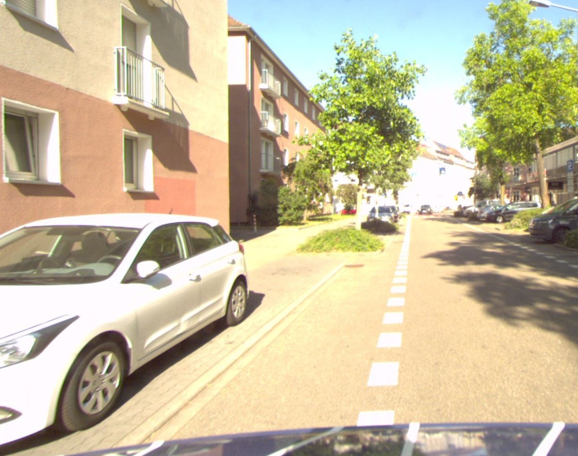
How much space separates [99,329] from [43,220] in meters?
6.12

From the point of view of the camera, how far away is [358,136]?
1440 centimetres

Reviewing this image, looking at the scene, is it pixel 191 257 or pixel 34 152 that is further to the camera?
pixel 34 152

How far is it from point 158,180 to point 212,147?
128 inches

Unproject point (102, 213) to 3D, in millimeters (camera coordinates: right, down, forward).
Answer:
(-3643, -338, 10548)

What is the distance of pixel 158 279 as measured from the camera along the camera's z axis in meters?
5.20

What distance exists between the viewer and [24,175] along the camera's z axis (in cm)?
939

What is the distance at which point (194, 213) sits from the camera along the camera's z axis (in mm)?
14165

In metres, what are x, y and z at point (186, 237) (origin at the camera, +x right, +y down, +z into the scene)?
(-1.05, 0.10, 5.43)

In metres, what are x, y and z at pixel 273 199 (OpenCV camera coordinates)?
(-0.57, -1.74, 26.91)

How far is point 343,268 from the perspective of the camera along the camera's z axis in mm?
11779

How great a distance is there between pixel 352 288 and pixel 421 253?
595 cm

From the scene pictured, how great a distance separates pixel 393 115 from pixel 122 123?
8283 millimetres

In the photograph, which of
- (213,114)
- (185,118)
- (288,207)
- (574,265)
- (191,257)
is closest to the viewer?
(191,257)

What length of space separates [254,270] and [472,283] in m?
5.69

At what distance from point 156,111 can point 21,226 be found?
15.6ft

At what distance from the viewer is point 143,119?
11809 millimetres

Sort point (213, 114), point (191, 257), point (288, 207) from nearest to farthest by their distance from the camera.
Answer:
point (191, 257)
point (213, 114)
point (288, 207)

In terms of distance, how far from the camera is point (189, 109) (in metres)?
13.8

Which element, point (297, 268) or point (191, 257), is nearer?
point (191, 257)

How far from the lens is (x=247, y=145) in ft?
90.7

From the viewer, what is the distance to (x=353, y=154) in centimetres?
1416
